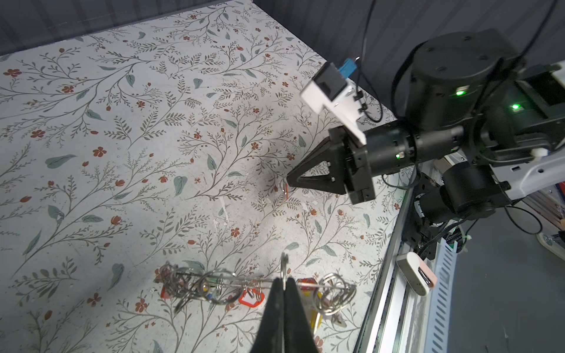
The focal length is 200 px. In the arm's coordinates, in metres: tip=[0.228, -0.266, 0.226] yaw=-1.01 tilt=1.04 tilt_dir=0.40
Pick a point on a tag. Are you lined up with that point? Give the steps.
Tag: at (248, 299)
Where the gripper would land if lowered vertically: (239, 302)
Error right in the image ≈ 0.012 m
Error up in the image ≈ 0.003 m
Image right, in the arm's axes = (cos(yaw), sin(yaw)) = (cos(-1.01), sin(-1.01)) = (0.532, -0.847)
Image up, in the arm's axes = (-sin(yaw), cos(yaw)) = (0.847, 0.532)
Move = error right × image right + error up × image up = 0.012 × (0.532, -0.847) + 0.003 × (0.847, 0.532) = (0.009, -0.009) m
New position = tip + move = (0.228, -0.266) + (0.009, -0.009) = (0.237, -0.275) m
Length of the move = √(0.009² + (-0.009)²) = 0.013 m
Lined up (within 0.02 m)? 0.013 < 0.02, so yes
